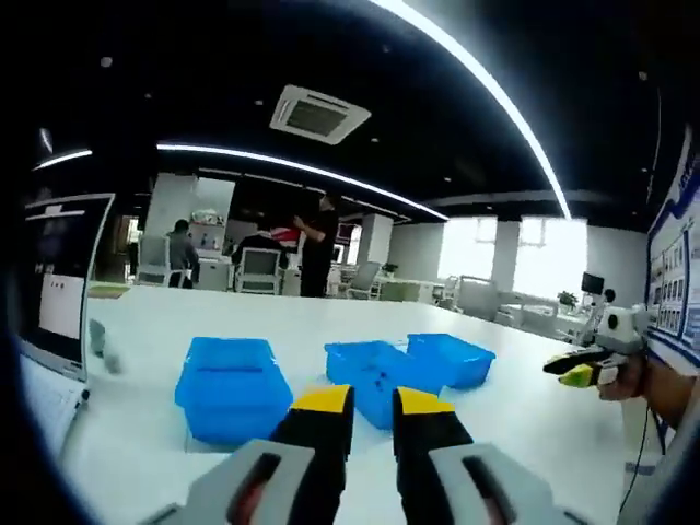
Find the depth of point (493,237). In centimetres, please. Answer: Estimated at 445.0 cm.
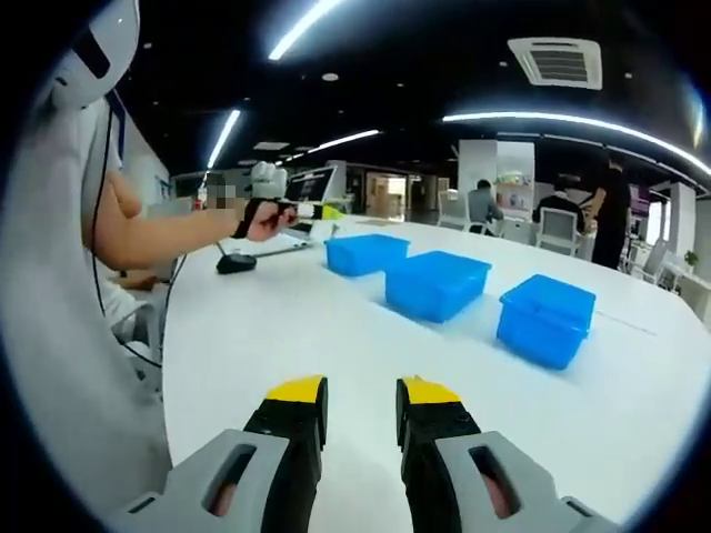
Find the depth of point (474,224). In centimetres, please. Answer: Estimated at 247.0 cm.
